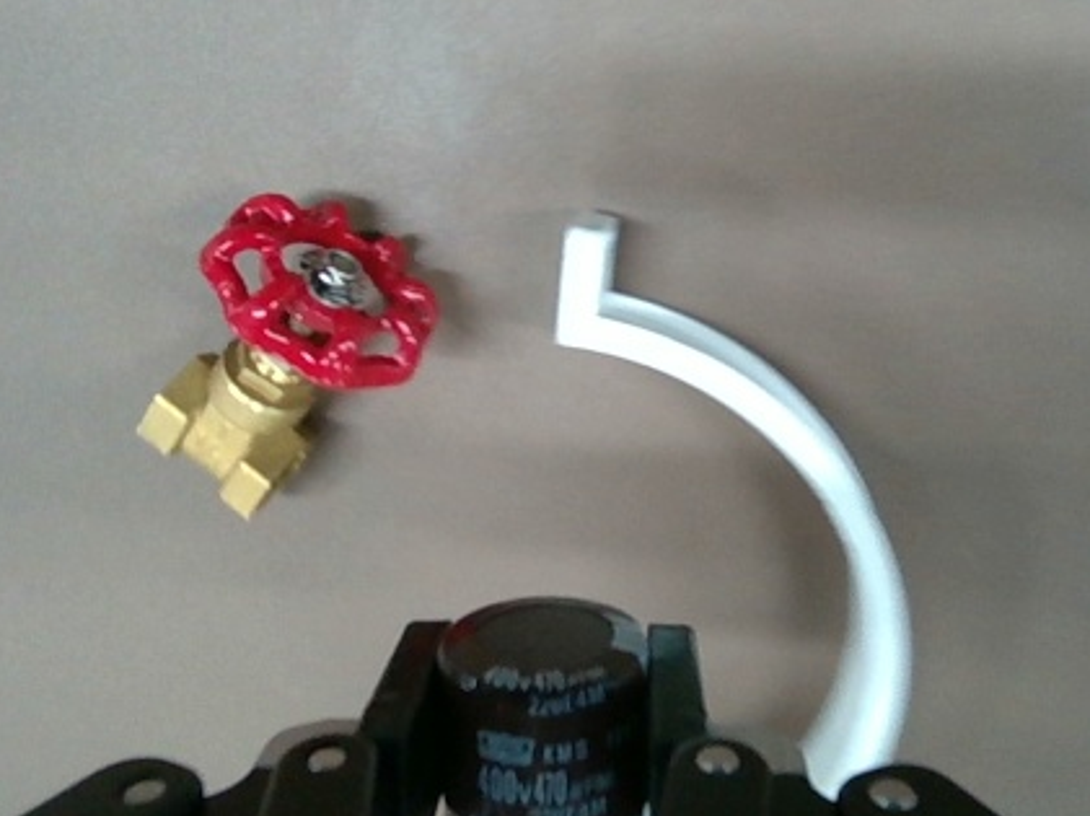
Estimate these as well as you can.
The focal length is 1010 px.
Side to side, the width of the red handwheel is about 46 mm.
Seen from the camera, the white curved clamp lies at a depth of 242 mm.
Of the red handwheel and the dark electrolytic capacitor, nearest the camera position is the dark electrolytic capacitor.
